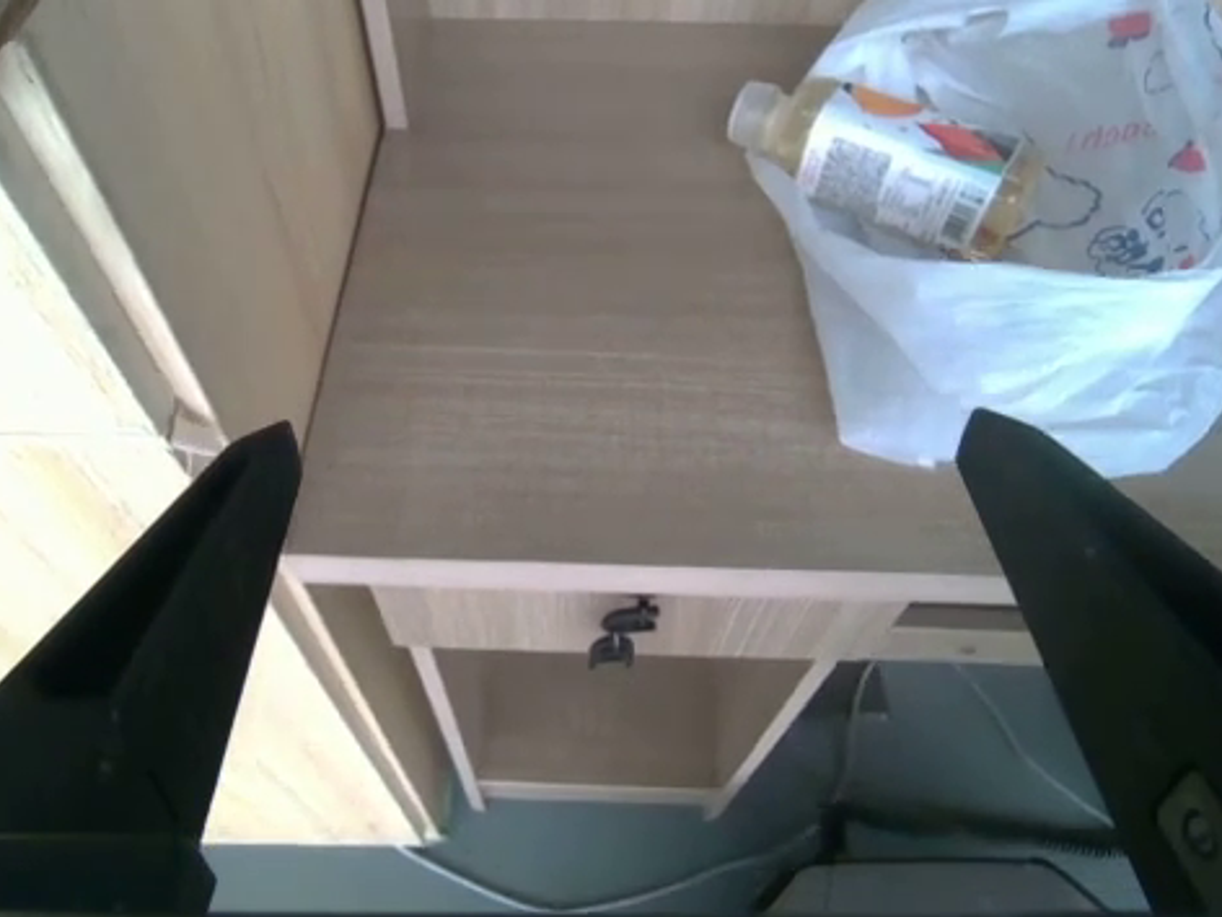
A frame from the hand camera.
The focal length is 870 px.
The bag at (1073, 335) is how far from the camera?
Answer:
approximately 33.4 centimeters
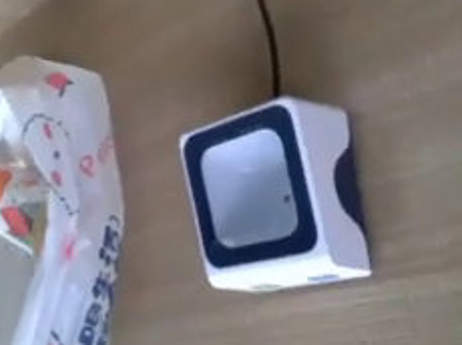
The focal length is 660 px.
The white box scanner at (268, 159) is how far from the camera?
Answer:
approximately 39.6 centimeters
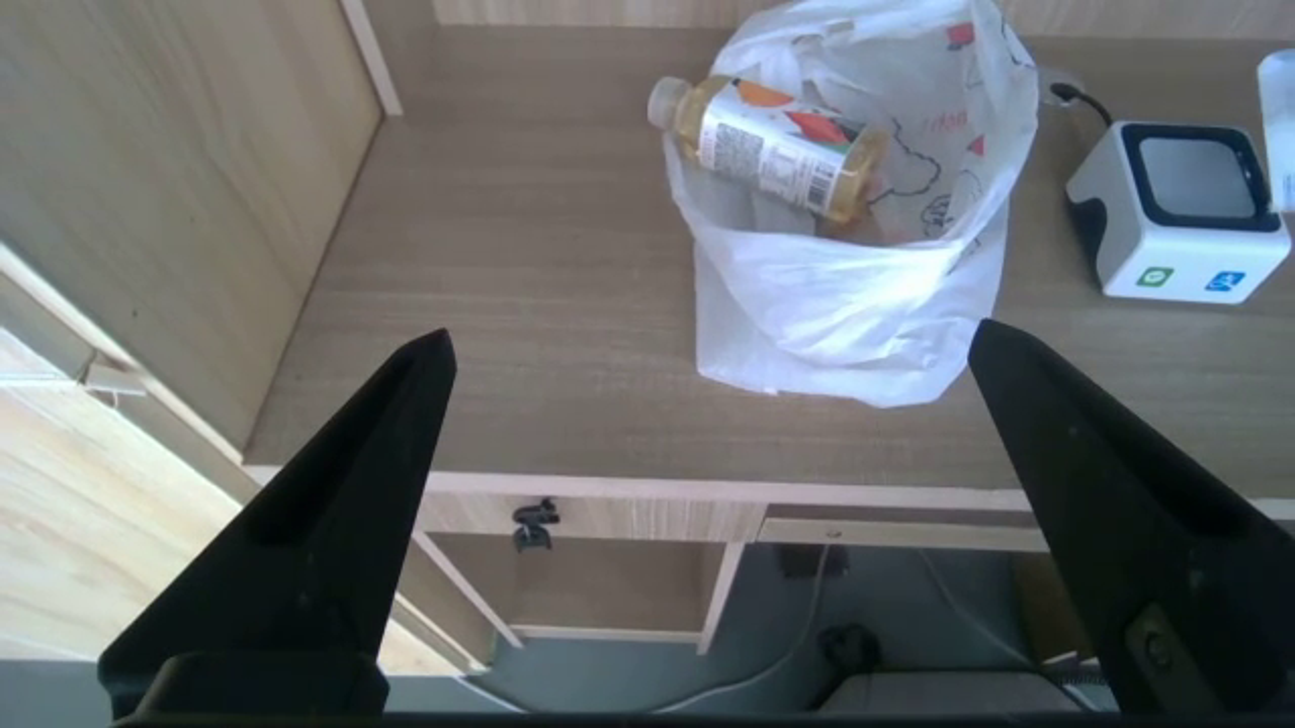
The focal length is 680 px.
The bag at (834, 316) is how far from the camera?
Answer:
approximately 32.8 centimeters
